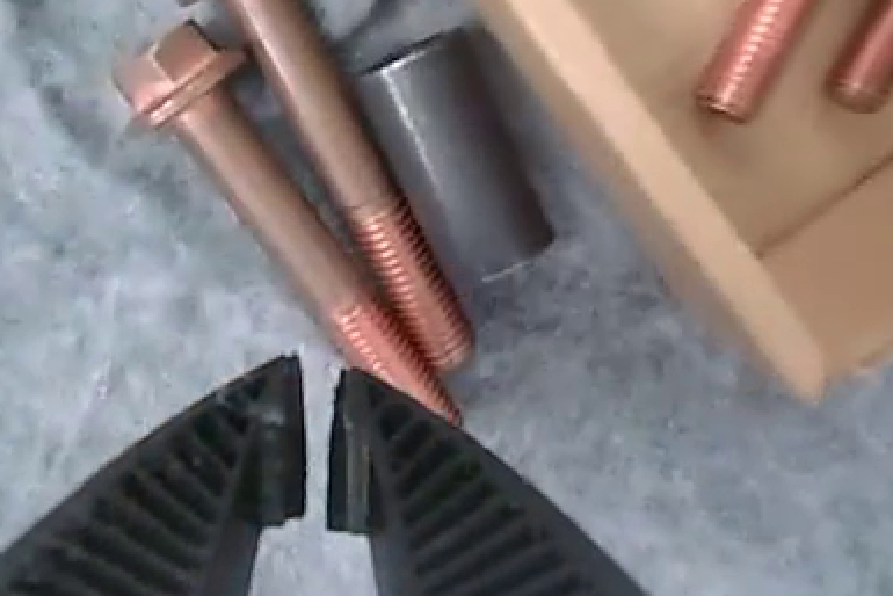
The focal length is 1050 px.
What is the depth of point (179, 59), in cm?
14.9
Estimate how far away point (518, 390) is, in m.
0.174
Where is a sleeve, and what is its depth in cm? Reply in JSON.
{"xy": [455, 168], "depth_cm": 15.2}
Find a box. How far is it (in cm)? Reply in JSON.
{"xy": [571, 38], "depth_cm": 12.1}
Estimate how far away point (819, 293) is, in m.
0.152
